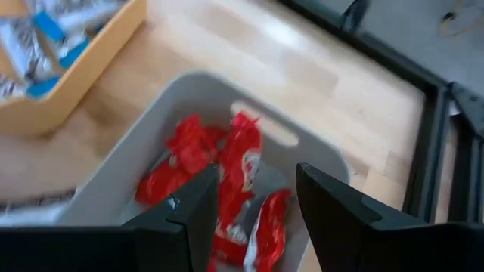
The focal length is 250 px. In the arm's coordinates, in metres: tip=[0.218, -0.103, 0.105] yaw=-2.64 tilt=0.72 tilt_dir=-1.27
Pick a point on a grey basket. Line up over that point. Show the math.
Grey basket: pixel (314, 154)
Spot straight below the gripper: (236, 194)
Gap right in the picture ~ 0.054 m
Gap up in the picture ~ 0.028 m
Picture right, in the arm's axes = (cos(yaw), sin(yaw)) = (cos(-2.64), sin(-2.64)) = (-0.877, -0.481)
Picture up, in the arm's axes = (-sin(yaw), cos(yaw)) = (0.481, -0.877)
Move = gap right * picture right + gap up * picture up = 0.054 * (-0.877, -0.481) + 0.028 * (0.481, -0.877) = (-0.034, -0.051) m
Goal = tip + move = (0.218, -0.103) + (-0.034, -0.051) = (0.184, -0.154) m
Distance to move = sqrt((-0.034)**2 + (-0.051)**2) = 0.061 m
Lined up before moving (within 0.02 m)? 0.061 >= 0.02, so no
